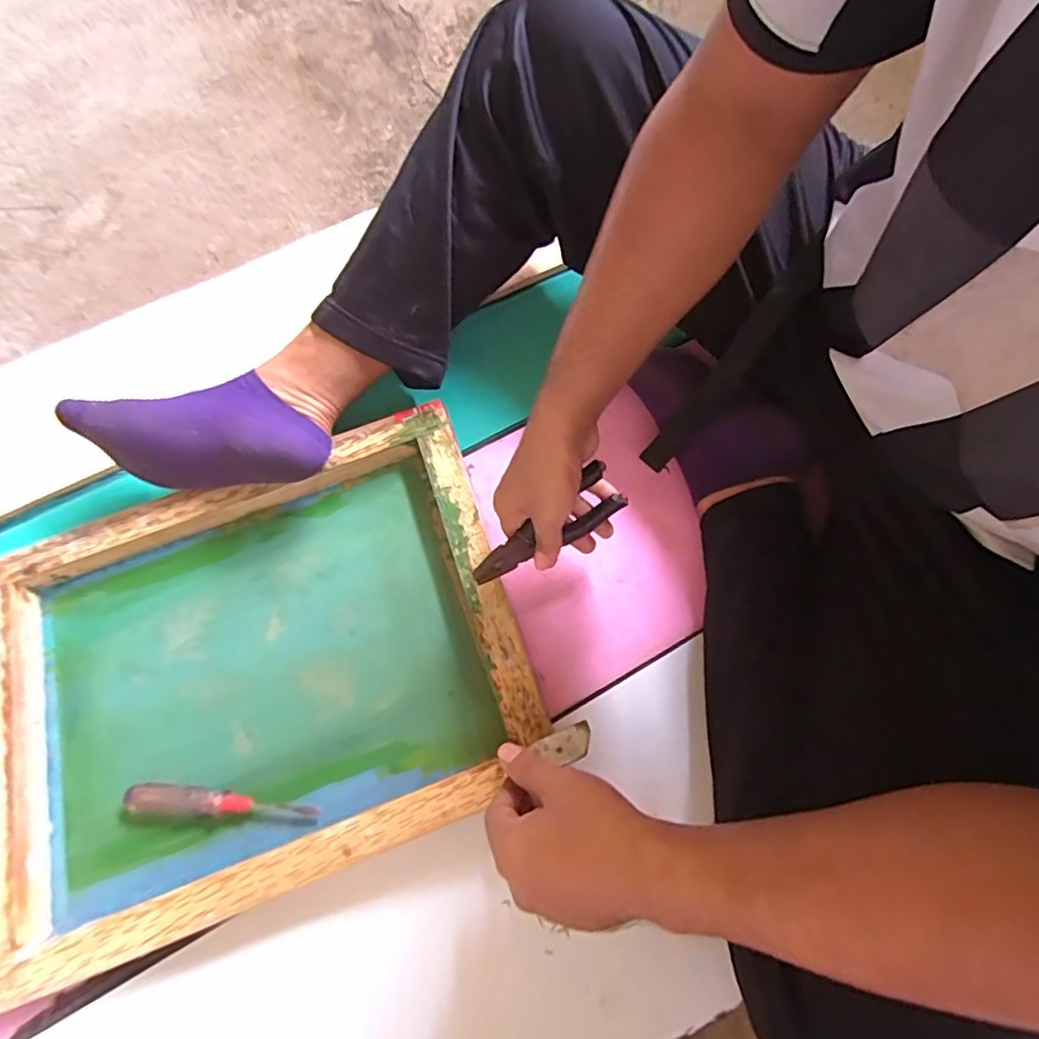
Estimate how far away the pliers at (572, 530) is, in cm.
51.9
